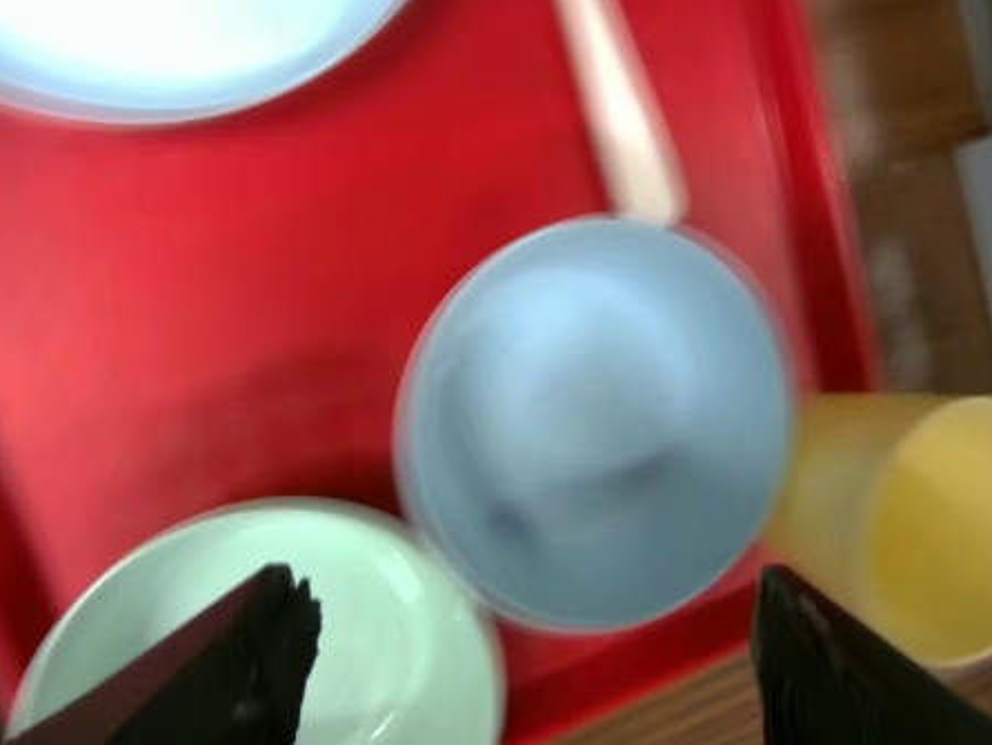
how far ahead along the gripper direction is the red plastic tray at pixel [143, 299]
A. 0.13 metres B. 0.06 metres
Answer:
A.
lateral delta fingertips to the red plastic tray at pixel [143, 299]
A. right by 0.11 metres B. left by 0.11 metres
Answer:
B.
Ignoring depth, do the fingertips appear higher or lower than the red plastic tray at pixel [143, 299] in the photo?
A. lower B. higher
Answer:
A.
